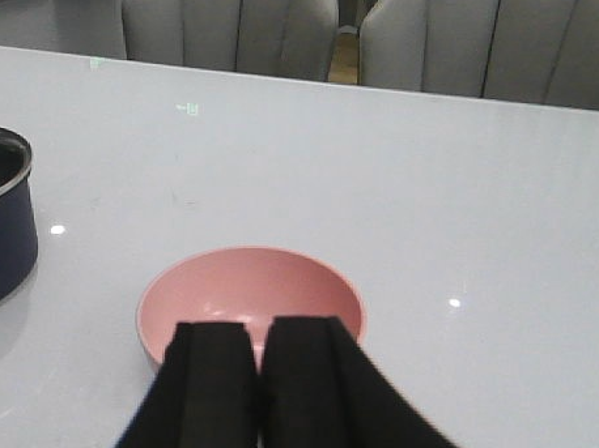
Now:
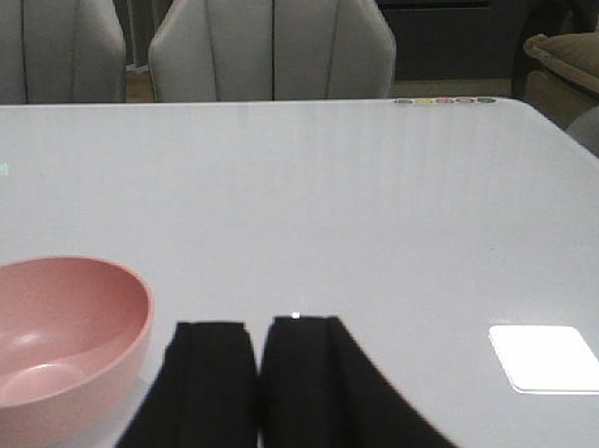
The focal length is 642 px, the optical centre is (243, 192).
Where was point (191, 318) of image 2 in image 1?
[388, 328]
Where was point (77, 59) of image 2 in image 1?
[289, 27]
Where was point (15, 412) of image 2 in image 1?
hidden
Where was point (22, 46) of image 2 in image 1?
[239, 8]
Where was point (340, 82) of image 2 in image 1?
[565, 82]
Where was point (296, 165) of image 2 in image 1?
[510, 179]
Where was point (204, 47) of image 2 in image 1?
[419, 28]
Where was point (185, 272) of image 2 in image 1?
[384, 278]
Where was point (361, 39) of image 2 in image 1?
out of view
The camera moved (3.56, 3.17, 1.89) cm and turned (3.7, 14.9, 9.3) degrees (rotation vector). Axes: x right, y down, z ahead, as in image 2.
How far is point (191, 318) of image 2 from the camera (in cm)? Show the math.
Same point in image 1: (388, 328)
Lens distortion: small
Corrected for the turn = (388, 328) rotated by (-3.7, -14.9, -9.3) degrees = (243, 356)
Disparity in x = 243 - 191 = 52 px
Pixels from centre = 243 - 243 = 0 px
Depth = (focal length * move right - pixels from centre * move ahead) / disparity = (642 * 3.56 - 0 * 1.89) / 52 = (2285.52 - 0) / 52 = 2285.52 / 52 = 44.0 cm
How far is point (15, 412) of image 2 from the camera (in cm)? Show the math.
Same point in image 1: hidden, so can't triangulate
Estimated depth ~ 29.6 cm
